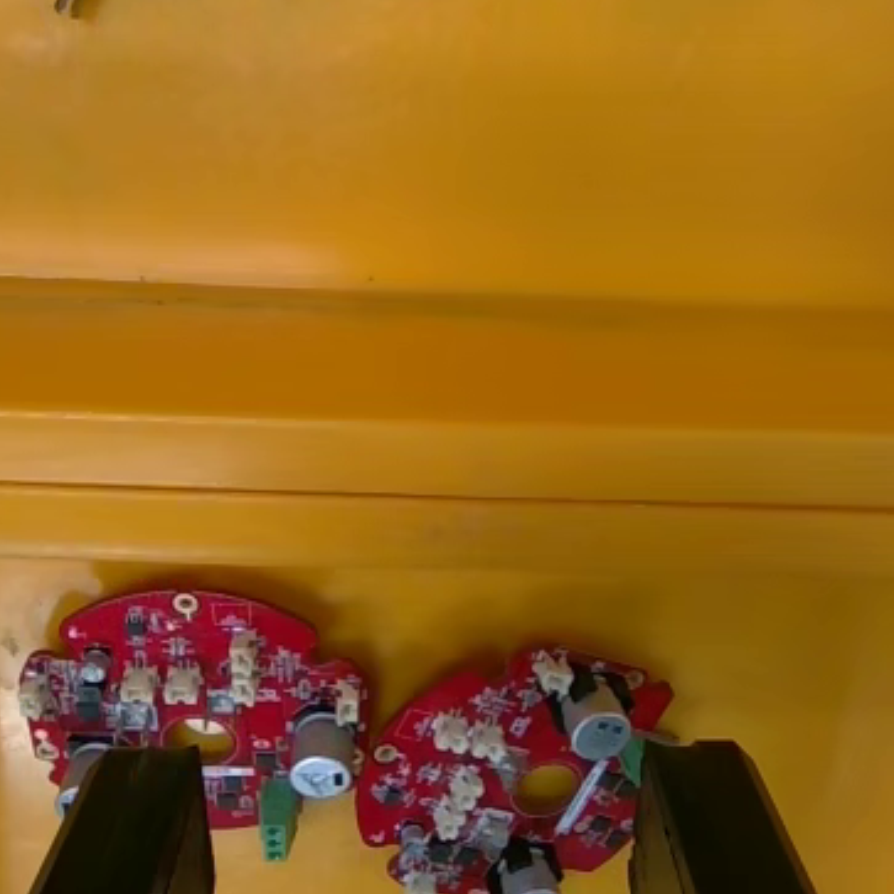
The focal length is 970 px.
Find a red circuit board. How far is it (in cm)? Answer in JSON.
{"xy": [254, 673], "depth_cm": 24.9}
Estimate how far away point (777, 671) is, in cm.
27.0
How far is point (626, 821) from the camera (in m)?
0.280
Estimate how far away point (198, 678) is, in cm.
25.0
